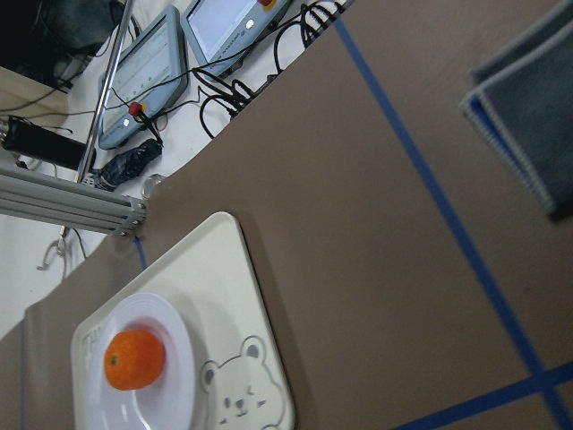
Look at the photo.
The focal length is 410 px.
To fit around the orange @ (x=134, y=358), the fingers should spread seven centimetres.
